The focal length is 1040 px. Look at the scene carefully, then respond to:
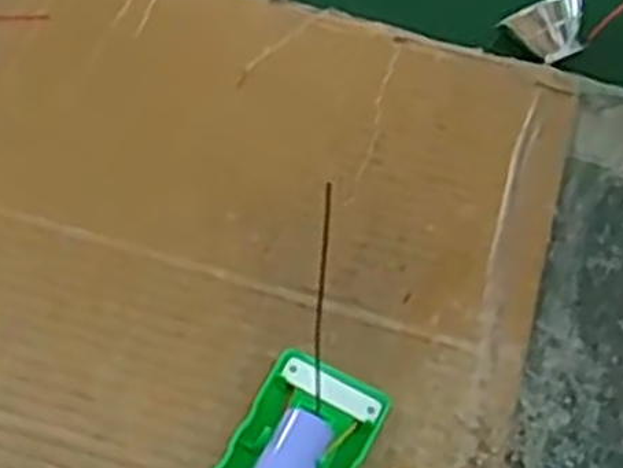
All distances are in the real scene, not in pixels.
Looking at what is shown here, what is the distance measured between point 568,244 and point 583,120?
5.7 centimetres

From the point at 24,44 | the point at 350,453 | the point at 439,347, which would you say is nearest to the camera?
the point at 350,453

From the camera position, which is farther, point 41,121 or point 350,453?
point 41,121

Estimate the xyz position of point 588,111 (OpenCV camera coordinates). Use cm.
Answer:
(11.3, -5.0, 42.6)

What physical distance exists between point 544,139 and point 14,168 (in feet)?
0.682

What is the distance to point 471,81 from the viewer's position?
16.68 inches

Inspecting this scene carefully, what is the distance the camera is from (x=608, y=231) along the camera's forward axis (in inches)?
16.01

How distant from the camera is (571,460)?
1.205 ft

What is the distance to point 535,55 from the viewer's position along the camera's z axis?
1.432 ft

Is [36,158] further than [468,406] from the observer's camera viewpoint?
Yes

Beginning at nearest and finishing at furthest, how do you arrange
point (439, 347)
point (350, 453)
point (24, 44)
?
point (350, 453), point (439, 347), point (24, 44)

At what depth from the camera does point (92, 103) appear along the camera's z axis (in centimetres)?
41.9

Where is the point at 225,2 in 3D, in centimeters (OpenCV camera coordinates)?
(-3.6, -9.6, 43.8)

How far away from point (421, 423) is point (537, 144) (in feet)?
0.406

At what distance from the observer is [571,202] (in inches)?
16.11

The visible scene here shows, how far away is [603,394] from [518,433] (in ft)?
0.123

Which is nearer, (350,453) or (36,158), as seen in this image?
(350,453)

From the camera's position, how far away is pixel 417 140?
0.411 m

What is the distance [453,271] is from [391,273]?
2.3cm

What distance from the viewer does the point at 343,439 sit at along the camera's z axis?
0.343m

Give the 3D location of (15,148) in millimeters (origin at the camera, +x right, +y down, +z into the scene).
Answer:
(-114, -33, 407)

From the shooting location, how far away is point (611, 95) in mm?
430
